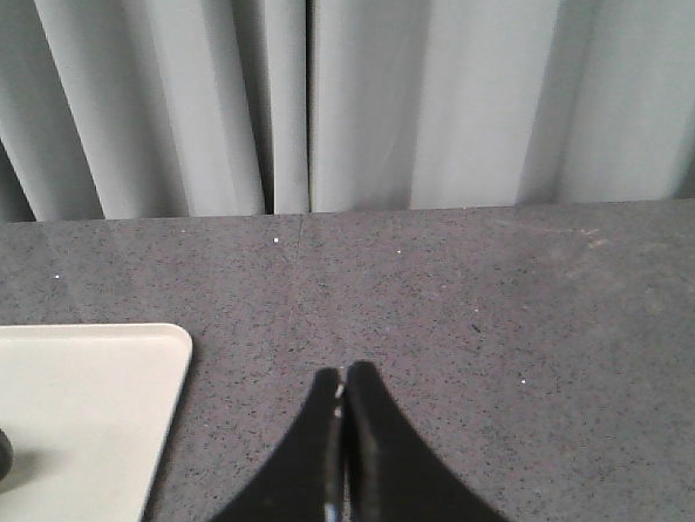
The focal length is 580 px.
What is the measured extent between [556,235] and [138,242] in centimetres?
44.6

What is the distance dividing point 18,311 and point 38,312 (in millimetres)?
20

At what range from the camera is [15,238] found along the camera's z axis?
64.3 cm

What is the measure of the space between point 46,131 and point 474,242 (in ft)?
1.582

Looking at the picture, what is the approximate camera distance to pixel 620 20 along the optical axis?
0.564m

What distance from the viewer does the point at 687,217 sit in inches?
24.58

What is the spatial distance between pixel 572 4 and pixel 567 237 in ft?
0.735

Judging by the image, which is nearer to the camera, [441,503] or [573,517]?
[441,503]

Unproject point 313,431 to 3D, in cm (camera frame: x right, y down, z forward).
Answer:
(-0.5, 2.5, 8.7)

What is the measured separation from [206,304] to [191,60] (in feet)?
0.770

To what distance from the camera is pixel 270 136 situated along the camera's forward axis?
62.6cm

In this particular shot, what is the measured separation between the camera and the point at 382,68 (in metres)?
0.579

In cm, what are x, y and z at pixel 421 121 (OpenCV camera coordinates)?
(8.2, -15.4, 63.8)

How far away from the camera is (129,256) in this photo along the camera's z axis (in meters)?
0.609

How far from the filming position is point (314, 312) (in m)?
0.531

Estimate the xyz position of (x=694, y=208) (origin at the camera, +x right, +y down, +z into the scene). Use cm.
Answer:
(37.8, -5.8, 63.8)

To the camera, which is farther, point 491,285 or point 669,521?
point 491,285

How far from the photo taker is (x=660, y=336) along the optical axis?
0.493 metres

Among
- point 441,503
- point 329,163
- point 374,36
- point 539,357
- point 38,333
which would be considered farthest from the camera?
point 329,163

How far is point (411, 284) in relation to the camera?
55.6 cm

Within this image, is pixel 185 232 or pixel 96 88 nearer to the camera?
pixel 96 88

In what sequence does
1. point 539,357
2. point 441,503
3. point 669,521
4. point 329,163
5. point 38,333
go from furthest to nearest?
point 329,163 → point 38,333 → point 539,357 → point 669,521 → point 441,503

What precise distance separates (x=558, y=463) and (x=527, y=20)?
0.386 m
